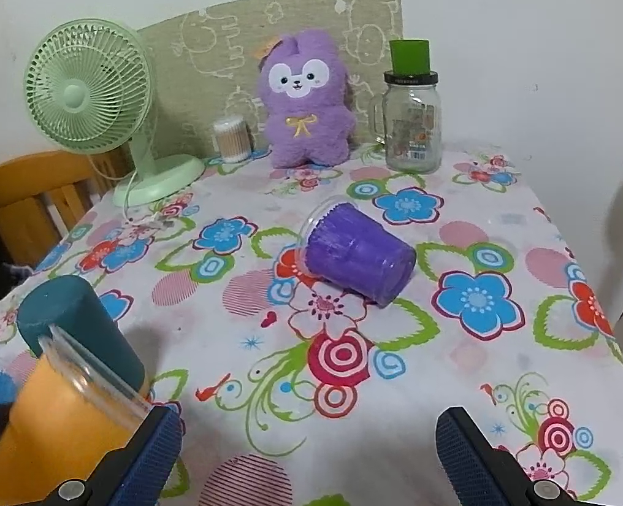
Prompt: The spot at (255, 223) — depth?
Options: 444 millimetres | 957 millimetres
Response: 444 millimetres

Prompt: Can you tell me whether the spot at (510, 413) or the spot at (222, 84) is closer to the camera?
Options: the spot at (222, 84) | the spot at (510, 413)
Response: the spot at (510, 413)

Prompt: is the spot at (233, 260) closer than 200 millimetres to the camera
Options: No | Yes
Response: No

